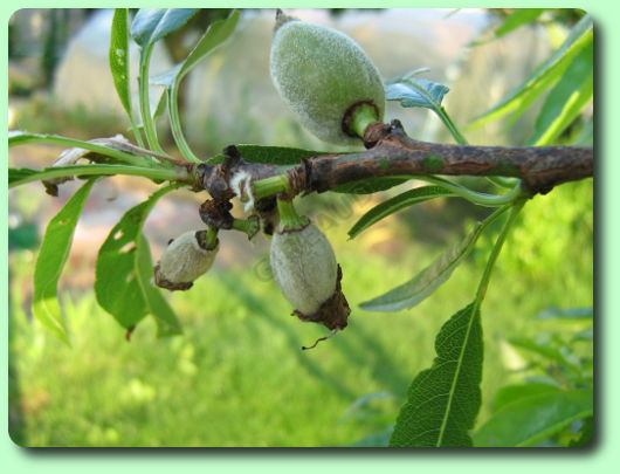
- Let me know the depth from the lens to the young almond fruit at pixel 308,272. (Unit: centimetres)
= 18.7
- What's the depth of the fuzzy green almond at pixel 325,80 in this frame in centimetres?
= 20.4
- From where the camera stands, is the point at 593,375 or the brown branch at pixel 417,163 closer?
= brown branch at pixel 417,163
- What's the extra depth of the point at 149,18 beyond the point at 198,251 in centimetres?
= 4.0
